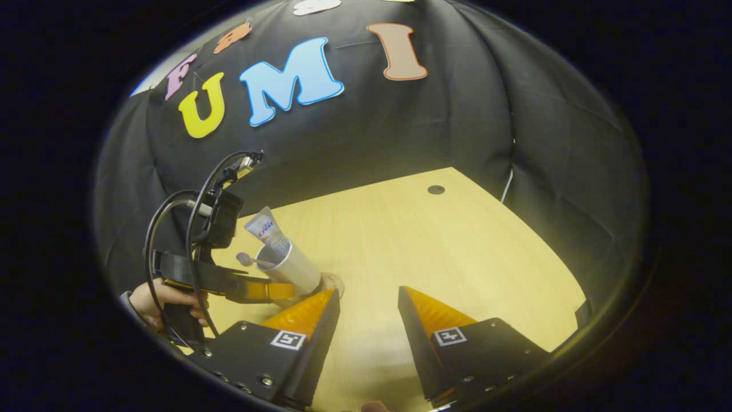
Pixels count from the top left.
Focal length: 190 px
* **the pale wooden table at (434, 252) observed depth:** 12.7 inches
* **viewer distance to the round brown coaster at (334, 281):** 12.1 inches
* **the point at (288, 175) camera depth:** 24.1 inches
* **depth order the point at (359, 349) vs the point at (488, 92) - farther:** The point at (488, 92)
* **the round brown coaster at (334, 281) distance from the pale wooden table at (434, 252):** 7.7 inches
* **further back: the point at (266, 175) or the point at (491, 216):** The point at (266, 175)
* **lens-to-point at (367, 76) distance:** 16.4 inches
